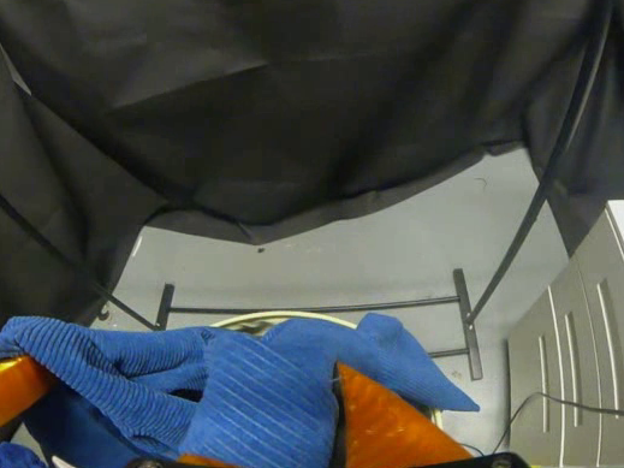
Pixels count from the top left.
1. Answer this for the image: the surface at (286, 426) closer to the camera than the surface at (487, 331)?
Yes
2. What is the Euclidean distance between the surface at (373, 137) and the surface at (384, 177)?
0.144 metres
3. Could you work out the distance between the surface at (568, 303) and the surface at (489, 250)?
0.437 metres
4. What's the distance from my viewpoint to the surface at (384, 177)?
0.940 metres
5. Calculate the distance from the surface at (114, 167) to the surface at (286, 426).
0.994 metres
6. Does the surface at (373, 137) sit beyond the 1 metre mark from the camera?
No
